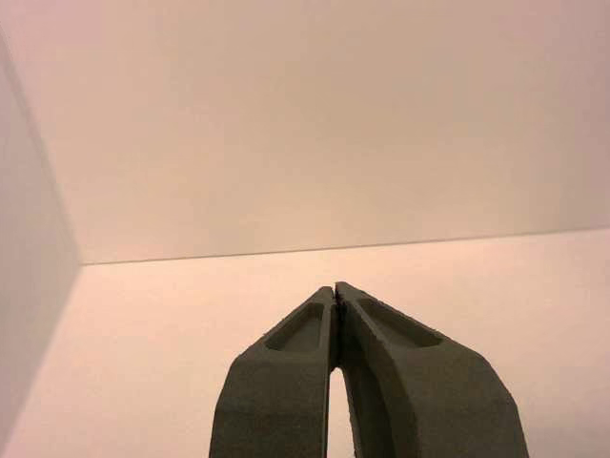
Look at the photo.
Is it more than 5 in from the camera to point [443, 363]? Nope.
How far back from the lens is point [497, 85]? 20.5 in.
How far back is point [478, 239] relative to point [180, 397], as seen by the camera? 8.5 in.
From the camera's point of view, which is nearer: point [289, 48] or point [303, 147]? Point [289, 48].
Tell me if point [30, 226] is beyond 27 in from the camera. Nope.
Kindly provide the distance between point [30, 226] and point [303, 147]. 13.5 in.
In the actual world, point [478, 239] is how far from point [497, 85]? 10.1 in.
